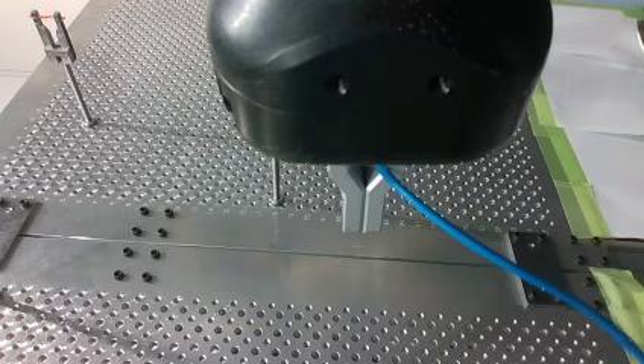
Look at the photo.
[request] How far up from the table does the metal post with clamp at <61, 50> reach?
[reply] Approximately 16.1 cm.
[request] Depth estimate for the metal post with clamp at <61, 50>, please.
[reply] Approximately 56.6 cm.
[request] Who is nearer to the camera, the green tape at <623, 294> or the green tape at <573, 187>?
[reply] The green tape at <623, 294>.
